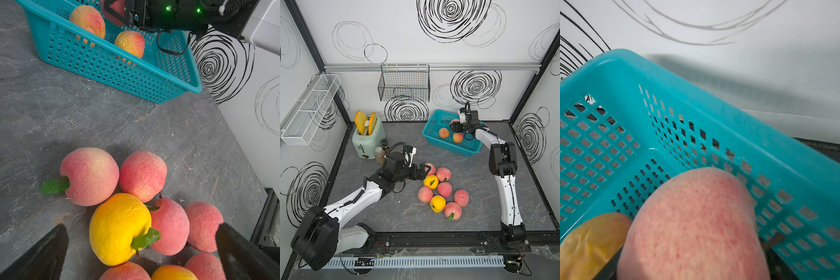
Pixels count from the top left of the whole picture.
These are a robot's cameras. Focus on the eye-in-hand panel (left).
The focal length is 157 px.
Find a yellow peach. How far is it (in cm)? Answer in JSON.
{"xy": [120, 227], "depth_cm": 17.9}
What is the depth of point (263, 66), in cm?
55.2
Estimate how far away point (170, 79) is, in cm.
29.4
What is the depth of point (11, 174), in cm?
19.8
